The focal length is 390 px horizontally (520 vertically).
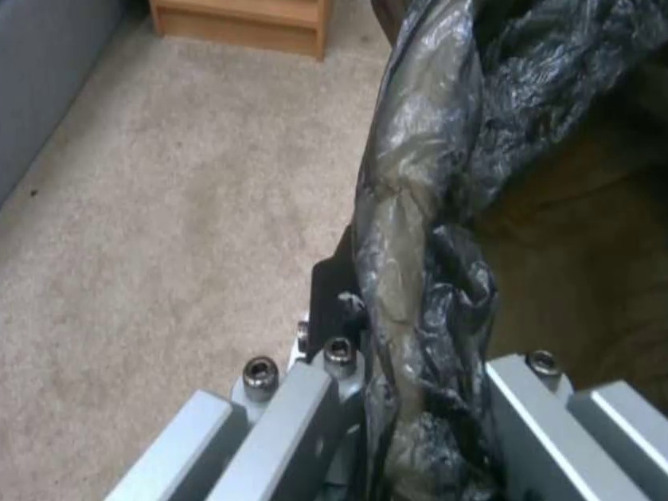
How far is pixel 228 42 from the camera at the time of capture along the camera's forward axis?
33.72 inches

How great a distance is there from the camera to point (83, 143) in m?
0.647

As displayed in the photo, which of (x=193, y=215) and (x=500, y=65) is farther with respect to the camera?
(x=193, y=215)

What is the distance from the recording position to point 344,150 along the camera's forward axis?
690 mm

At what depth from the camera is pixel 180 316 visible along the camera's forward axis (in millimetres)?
485

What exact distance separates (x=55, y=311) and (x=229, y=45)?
0.568 m

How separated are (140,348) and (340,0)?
0.862 metres

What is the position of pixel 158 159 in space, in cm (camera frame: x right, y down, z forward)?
(-29.6, -11.4, 63.9)

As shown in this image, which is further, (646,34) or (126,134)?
(126,134)

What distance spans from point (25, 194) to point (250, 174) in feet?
1.136

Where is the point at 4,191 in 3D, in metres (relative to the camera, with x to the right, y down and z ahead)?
(-0.497, -0.067, 0.559)

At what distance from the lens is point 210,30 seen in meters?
0.846

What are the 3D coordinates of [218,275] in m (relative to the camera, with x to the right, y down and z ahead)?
(-0.158, 0.027, 0.525)

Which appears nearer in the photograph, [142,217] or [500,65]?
[500,65]

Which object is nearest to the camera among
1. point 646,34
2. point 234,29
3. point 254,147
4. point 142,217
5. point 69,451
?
point 646,34

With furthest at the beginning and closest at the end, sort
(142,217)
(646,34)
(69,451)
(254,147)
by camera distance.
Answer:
(254,147), (142,217), (69,451), (646,34)

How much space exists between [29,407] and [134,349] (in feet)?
0.378

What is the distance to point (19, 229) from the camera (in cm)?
53.8

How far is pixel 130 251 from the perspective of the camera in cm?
53.5

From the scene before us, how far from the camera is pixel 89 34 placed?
0.732 meters

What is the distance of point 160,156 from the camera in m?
0.644

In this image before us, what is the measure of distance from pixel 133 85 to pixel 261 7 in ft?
0.960

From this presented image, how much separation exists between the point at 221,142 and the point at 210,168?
0.058 metres
